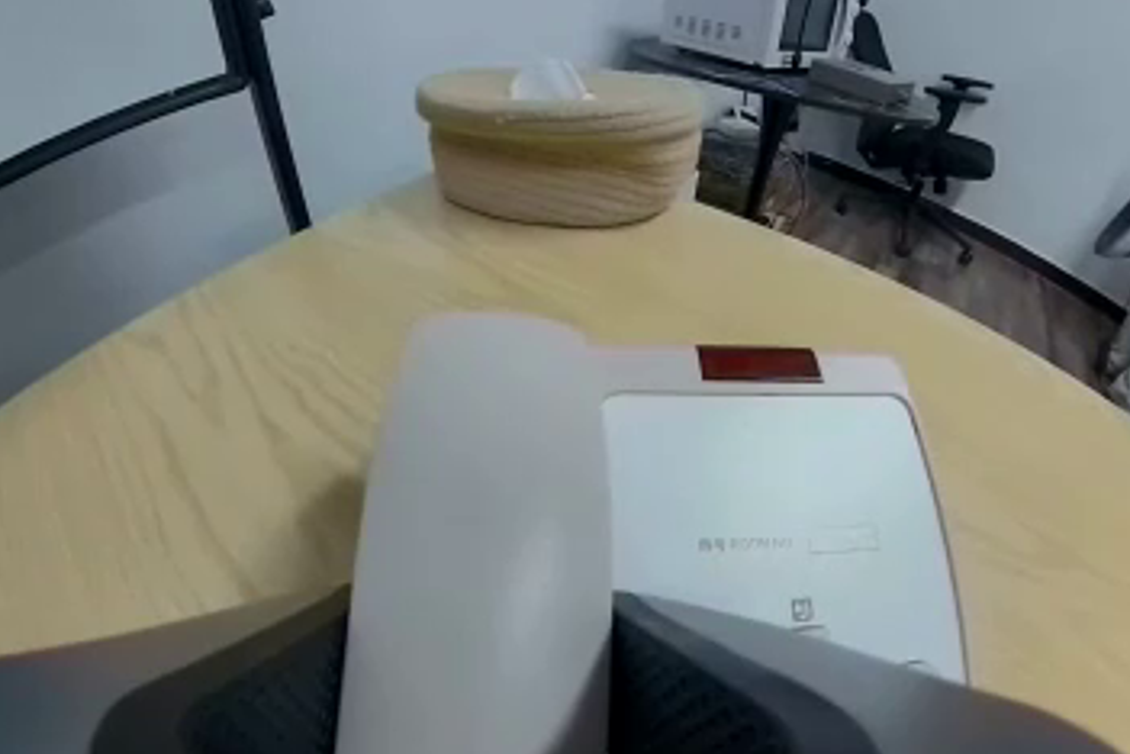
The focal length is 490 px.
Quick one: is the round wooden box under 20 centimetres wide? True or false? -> True.
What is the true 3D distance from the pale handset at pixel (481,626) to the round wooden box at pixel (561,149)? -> 29.3 centimetres.
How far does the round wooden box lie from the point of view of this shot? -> 29.8 centimetres.
